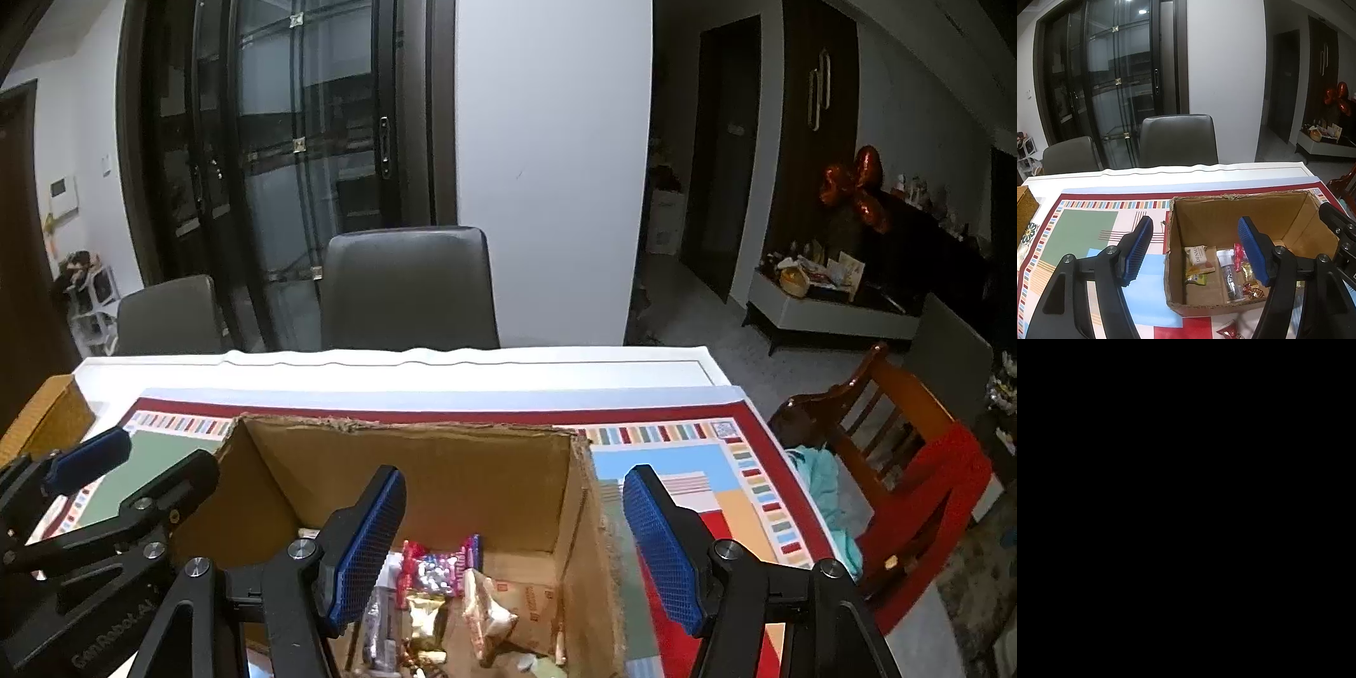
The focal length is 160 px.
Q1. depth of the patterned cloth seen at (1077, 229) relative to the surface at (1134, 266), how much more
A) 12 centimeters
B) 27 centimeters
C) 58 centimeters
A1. B

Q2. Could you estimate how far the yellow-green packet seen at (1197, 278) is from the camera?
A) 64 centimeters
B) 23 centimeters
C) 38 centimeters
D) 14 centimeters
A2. B

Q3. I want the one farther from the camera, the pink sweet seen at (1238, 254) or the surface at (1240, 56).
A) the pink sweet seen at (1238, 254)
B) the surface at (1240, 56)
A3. B

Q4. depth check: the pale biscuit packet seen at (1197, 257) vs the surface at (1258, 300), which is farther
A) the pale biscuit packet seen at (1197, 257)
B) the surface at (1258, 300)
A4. A

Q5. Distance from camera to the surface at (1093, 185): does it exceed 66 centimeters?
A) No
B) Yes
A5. A

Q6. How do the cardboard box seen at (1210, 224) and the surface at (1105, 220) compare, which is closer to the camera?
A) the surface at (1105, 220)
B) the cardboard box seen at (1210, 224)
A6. B

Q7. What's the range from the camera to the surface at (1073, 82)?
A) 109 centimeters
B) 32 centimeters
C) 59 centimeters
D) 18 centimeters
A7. A

